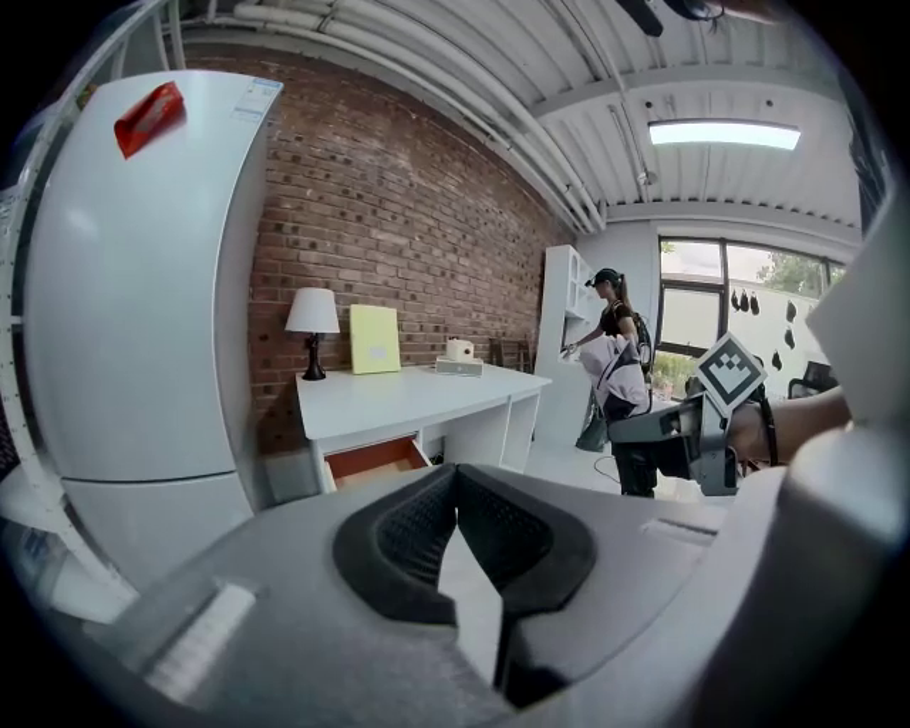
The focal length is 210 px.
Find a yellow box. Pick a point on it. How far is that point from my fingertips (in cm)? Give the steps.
Where the fingertips would meet: pixel (469, 460), depth ~ 11.0 cm
Yellow box: pixel (374, 324), depth ~ 97.3 cm
Ahead = object depth - fingertip depth = 97.3 - 11.0 = 86.3 cm
Right of the fingertips ~ -38.5 cm
Down from the fingertips ~ -23.1 cm
Distance = sqrt(ahead**2 + right**2 + down**2) = sqrt(86.3**2 + (-38.5)**2 + (-23.1)**2) = 97.3 cm
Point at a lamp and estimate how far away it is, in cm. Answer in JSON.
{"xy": [310, 314], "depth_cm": 68.6}
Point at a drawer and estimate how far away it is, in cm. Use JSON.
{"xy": [359, 467], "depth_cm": 60.3}
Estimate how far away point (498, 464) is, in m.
1.074
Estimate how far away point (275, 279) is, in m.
0.704
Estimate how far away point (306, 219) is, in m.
0.723
